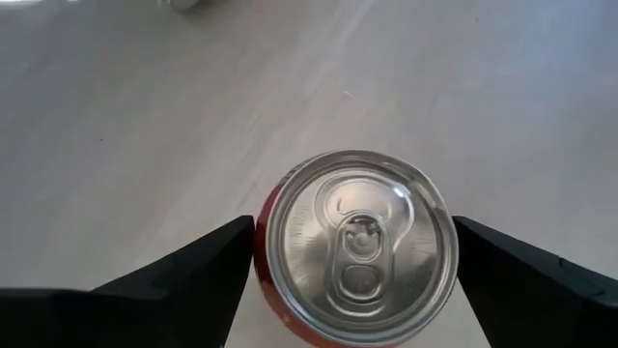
From this vantage point, how far off is the point at x=353, y=224? Answer: 97mm
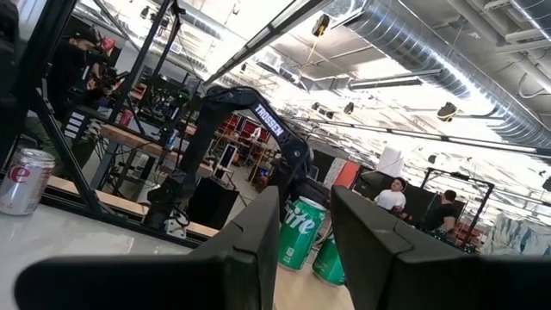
From this vantage point, how far off is the point at x=208, y=27? Answer: 4563mm
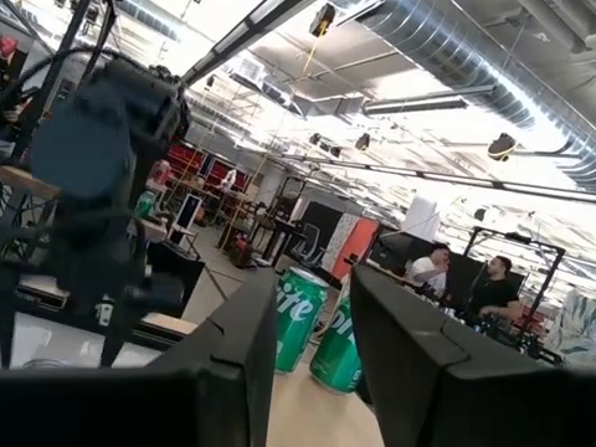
From this vantage point, how far off is the point at x=554, y=263? Answer: 4596mm
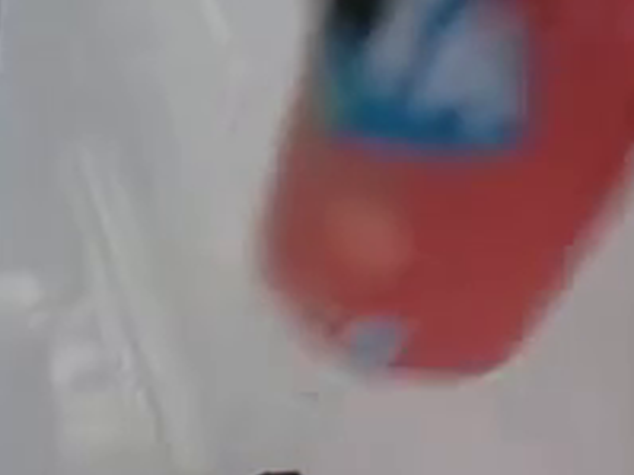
From this vantage point, how far off is the point at x=399, y=208? Answer: 180mm
